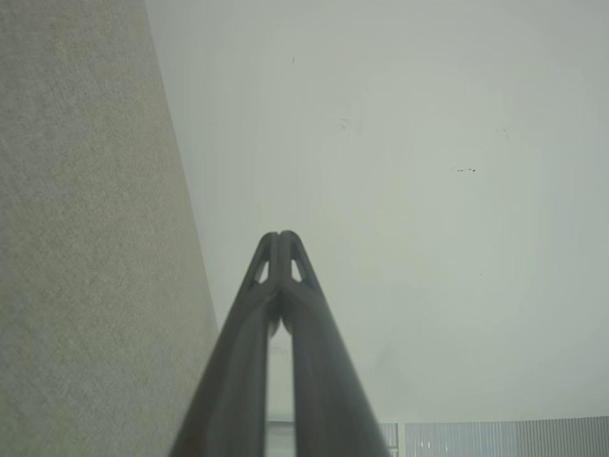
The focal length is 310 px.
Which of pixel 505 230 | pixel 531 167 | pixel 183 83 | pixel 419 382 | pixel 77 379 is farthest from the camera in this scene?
pixel 419 382

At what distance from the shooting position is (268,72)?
19.75 inches

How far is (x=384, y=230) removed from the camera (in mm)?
705

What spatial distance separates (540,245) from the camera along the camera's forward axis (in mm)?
736

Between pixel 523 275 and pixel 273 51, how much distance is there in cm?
78.1

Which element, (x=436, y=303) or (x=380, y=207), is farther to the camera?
(x=436, y=303)

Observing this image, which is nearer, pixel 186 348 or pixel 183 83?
pixel 186 348

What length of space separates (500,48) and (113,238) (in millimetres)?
606

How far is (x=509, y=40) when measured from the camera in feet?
1.588

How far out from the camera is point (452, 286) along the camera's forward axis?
813 millimetres

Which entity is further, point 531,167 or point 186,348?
point 531,167

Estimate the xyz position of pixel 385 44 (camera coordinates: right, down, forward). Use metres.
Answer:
(0.127, -0.291, 0.485)

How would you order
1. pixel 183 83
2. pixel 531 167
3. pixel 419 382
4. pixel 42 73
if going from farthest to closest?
pixel 419 382, pixel 531 167, pixel 183 83, pixel 42 73

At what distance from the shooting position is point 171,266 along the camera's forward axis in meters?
0.336

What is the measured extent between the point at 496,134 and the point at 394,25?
0.915 ft

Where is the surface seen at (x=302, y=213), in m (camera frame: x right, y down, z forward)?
(-0.006, -0.032, 0.672)

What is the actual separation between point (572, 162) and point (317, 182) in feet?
1.652

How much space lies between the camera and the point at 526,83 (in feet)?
1.717

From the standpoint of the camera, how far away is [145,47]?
283 millimetres

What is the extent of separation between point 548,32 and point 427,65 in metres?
0.191

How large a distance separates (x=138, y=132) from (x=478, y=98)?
543mm

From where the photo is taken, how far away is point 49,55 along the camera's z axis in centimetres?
16.5

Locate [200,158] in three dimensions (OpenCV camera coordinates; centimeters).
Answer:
(-19.8, -13.4, 58.5)
